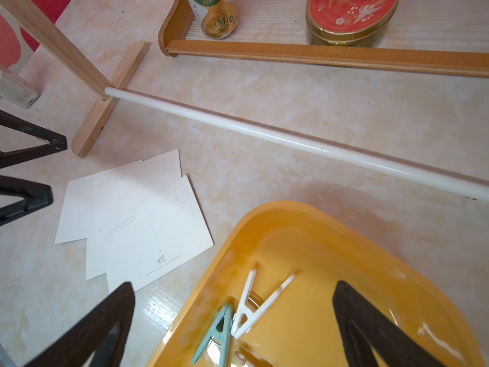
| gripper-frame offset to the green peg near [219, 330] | 1 cm to the left / 12 cm down / 5 cm forward |
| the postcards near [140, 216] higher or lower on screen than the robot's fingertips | Higher |
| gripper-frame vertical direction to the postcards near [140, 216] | Down |
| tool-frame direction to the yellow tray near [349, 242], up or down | Down |
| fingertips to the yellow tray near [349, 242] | 11 cm |
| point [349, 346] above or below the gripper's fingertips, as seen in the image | Below |
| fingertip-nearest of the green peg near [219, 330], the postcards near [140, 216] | The green peg |
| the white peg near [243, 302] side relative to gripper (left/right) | Right |
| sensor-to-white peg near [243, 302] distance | 20 cm |
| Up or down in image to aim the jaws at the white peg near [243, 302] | Down |
